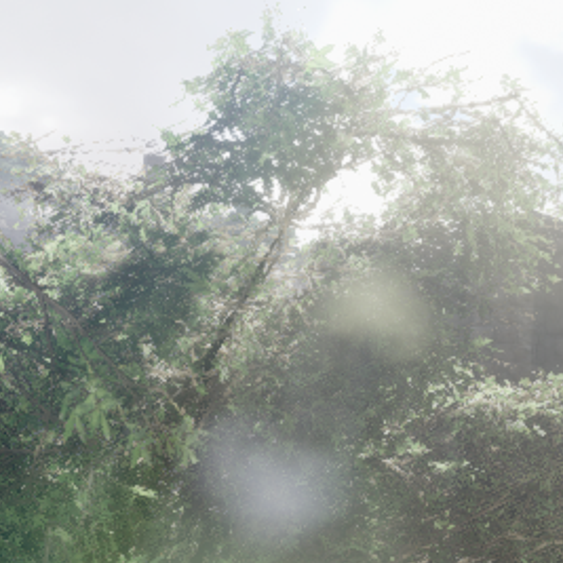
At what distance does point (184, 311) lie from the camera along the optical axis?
3668 millimetres

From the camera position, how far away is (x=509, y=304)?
39.3 feet

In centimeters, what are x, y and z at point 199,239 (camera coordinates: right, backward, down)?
(-41, -357, -19)

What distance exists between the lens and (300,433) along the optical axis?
5.03 meters

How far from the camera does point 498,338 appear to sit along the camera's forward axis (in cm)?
1204

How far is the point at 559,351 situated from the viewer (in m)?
11.4

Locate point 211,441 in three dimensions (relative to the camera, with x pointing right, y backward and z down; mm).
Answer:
(-328, -3170, 778)

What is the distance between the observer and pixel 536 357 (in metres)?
11.5

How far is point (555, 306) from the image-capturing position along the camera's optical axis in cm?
1167

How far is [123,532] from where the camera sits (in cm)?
516

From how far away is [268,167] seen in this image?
331 centimetres

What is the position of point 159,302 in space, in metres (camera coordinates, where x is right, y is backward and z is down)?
(-0.67, -3.85, 0.14)
